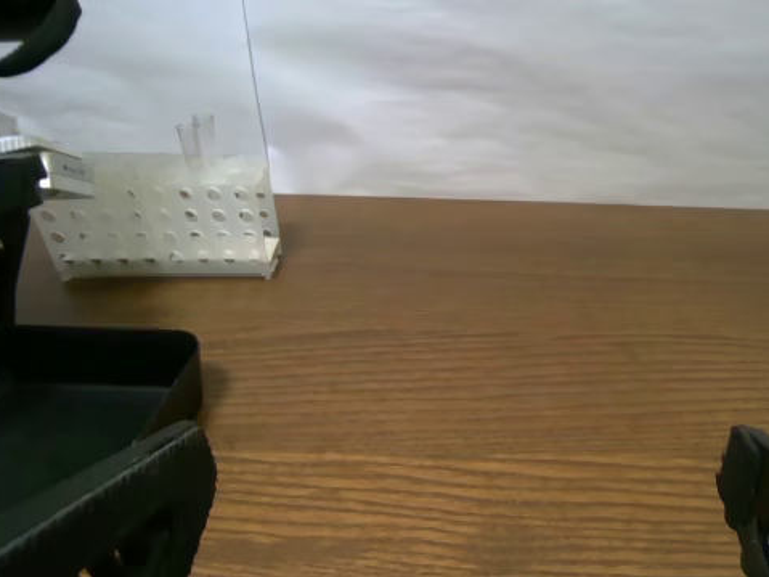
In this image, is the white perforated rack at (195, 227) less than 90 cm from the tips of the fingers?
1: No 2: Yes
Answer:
2: Yes
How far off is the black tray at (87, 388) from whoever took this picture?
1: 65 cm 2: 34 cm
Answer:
2: 34 cm
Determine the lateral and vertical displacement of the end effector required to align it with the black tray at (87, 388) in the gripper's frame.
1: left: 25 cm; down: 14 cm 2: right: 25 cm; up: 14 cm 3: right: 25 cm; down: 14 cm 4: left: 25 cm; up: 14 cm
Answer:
1: left: 25 cm; down: 14 cm
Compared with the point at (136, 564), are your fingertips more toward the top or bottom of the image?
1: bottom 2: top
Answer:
2: top
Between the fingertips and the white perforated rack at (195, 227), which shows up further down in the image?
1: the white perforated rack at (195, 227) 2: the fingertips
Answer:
2: the fingertips
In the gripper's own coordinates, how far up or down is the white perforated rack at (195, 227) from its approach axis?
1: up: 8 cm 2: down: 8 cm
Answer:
2: down: 8 cm
